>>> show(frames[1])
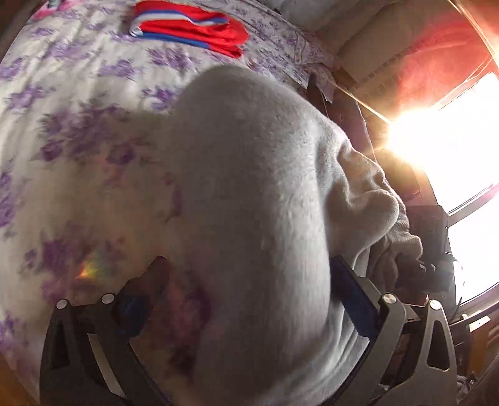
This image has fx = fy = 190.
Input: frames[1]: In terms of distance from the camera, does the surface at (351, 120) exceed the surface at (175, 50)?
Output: yes
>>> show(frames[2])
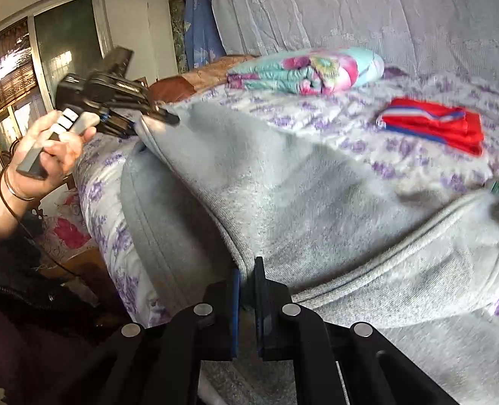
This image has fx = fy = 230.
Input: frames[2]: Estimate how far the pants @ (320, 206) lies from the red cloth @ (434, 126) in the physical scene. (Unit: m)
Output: 0.339 m
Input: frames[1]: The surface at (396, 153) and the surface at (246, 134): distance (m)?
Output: 0.905 m
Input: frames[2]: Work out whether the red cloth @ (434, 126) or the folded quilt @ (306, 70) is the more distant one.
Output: the folded quilt
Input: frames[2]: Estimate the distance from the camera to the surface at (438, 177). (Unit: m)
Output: 0.231 m
